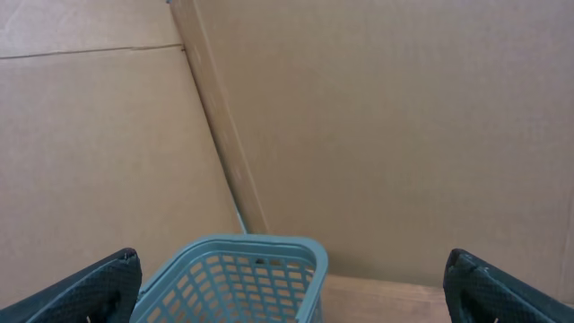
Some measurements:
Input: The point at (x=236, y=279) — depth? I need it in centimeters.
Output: 59.6 centimeters.
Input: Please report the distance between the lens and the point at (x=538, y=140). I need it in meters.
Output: 0.468 meters from the camera.
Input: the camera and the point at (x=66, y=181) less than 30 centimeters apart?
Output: no
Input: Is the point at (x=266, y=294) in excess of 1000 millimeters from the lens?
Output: no
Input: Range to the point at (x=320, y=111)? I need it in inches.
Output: Maybe 24.5 inches.
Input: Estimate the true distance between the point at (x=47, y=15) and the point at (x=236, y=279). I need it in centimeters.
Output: About 56.4 centimeters, straight-line.
